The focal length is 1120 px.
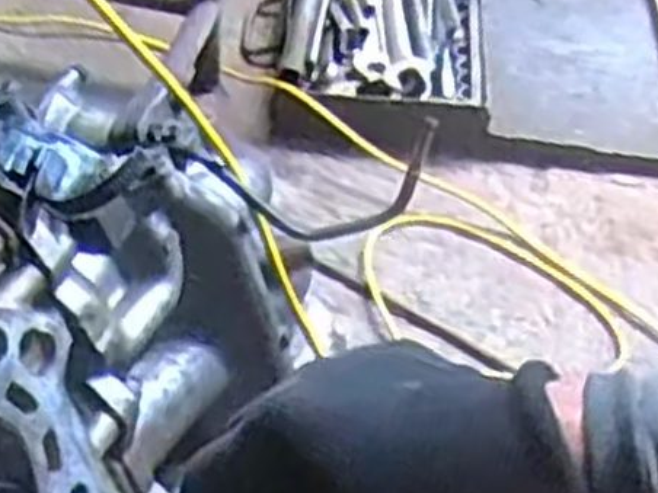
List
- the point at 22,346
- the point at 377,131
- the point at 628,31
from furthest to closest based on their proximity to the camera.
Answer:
the point at 628,31 → the point at 377,131 → the point at 22,346

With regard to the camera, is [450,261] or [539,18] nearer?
[450,261]

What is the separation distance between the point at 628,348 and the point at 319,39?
435 millimetres

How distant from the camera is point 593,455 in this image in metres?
0.363

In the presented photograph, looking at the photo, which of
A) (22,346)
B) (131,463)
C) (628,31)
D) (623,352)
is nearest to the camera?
(22,346)

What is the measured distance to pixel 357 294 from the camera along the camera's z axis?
3.132ft

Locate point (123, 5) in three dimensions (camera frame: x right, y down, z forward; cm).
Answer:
(-20.8, -24.5, 112.9)

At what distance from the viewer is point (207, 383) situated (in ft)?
1.815

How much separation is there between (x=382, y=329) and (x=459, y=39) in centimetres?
34.9

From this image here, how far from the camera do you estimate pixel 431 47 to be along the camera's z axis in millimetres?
1123

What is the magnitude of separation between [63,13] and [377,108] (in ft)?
1.217

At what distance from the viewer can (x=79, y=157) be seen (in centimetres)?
43.1

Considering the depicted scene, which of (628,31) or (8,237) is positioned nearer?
(8,237)

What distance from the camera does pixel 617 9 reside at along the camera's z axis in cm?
128.4

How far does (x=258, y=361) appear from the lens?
1.890 ft

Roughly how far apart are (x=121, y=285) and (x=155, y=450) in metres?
0.084

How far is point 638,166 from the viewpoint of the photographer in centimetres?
109.9

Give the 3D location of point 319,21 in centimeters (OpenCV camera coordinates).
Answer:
(-1.0, -23.3, 116.3)

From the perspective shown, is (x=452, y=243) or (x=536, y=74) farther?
(x=536, y=74)

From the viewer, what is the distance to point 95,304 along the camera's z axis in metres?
0.455

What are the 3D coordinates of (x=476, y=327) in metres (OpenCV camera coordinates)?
(0.124, 0.069, 0.957)

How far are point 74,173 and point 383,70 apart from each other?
0.717 meters

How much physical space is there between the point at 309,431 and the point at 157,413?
0.162 metres
